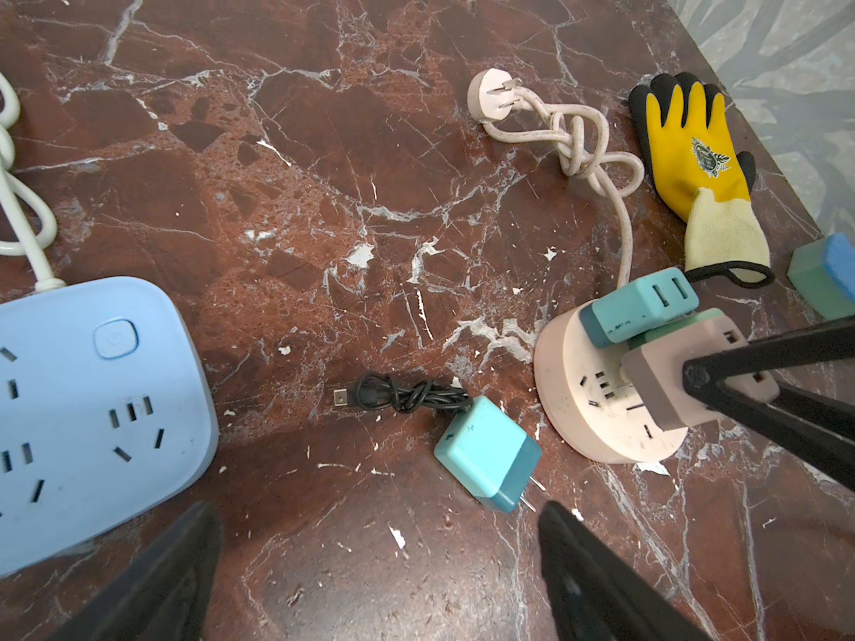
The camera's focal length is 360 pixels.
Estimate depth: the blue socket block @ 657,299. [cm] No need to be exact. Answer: 20cm
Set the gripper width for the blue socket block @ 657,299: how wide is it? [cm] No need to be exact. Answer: 3cm
